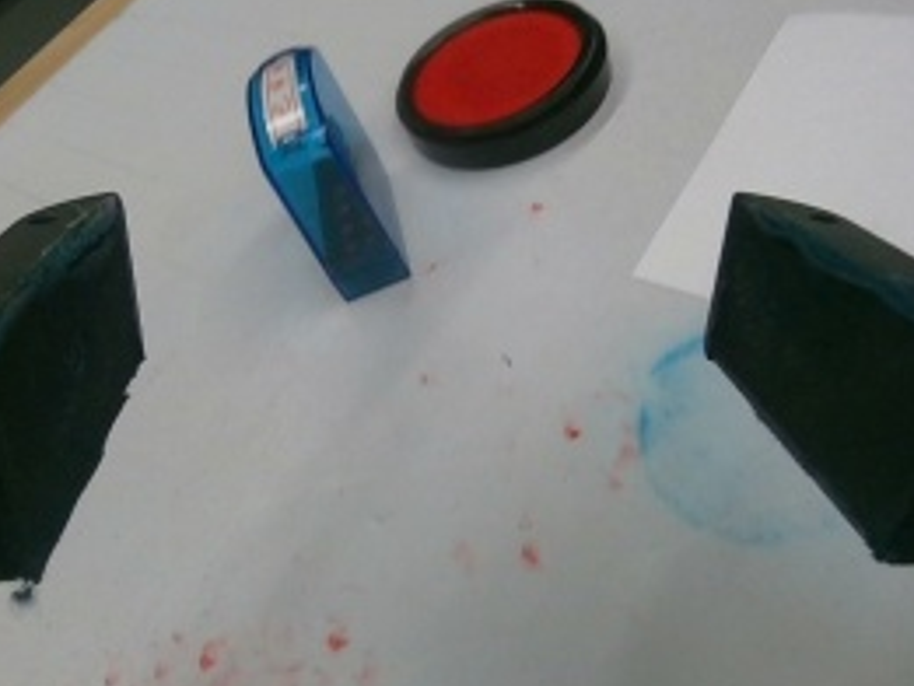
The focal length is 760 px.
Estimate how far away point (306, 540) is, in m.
0.180
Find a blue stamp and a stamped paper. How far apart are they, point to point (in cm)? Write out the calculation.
Blue stamp: at (330, 183), depth ≈ 19.1 cm
Stamped paper: at (905, 145), depth ≈ 18.2 cm
Difference across the image ≈ 14.0 cm
Depth difference = 19.1 - 18.2 = 0.9 cm
Total distance = √(difference across the image² + depth difference²) = √(14.0² + 0.9²) = 14.0 cm
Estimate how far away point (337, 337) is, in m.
0.216
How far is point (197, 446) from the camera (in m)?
0.212
